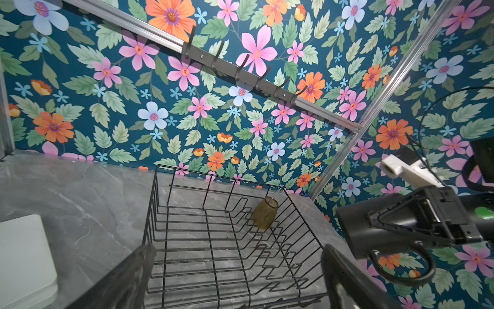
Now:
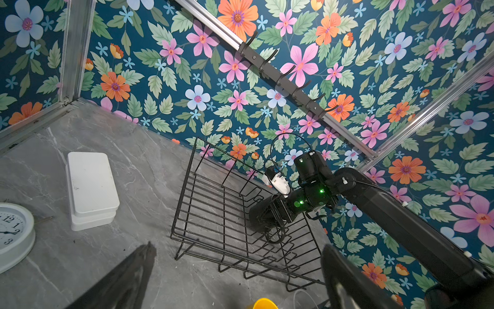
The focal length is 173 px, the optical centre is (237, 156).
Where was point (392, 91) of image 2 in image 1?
[360, 57]
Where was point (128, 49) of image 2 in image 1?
[55, 82]
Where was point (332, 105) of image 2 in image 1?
[302, 87]
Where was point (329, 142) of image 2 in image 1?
[309, 126]
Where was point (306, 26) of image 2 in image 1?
[251, 9]
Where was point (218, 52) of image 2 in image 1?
[161, 60]
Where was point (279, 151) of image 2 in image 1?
[260, 148]
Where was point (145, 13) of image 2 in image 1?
[62, 35]
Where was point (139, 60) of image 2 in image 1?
[72, 91]
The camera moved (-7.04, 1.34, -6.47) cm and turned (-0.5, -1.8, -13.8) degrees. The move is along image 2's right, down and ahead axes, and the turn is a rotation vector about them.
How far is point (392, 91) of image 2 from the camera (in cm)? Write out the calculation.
In image 1: (360, 57)
Lens distortion: small, but non-square pixels can throw off triangulation
Depth by eye ≈ 69.0 cm
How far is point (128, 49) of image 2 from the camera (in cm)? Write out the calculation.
In image 1: (55, 82)
Lens distortion: small, but non-square pixels can throw off triangulation
Depth by eye ≈ 52.5 cm
